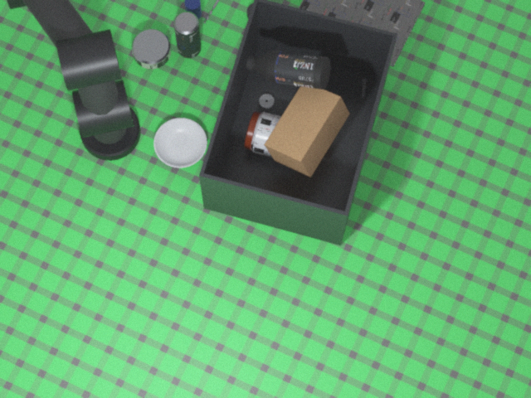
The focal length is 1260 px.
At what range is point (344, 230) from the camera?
263.4cm

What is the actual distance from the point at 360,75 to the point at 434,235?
392 mm

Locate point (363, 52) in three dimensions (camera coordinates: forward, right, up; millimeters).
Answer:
(2668, 208, 309)

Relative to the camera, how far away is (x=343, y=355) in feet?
8.475

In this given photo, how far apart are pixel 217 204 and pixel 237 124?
0.209 meters

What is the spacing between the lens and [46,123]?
8.961ft

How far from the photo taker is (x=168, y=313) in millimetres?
2607

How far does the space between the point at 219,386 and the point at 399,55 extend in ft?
2.717

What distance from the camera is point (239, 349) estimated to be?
258.6cm

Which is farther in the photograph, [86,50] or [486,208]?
[486,208]

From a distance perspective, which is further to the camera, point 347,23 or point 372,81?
point 372,81

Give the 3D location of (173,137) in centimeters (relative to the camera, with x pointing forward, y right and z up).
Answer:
(271.8, -19.7, 13.3)

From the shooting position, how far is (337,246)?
104.39 inches

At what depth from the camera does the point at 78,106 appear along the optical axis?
2538 millimetres

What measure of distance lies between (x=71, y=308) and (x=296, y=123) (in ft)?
1.969

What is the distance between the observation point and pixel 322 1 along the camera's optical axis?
2.807m

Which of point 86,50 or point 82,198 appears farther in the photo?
point 82,198
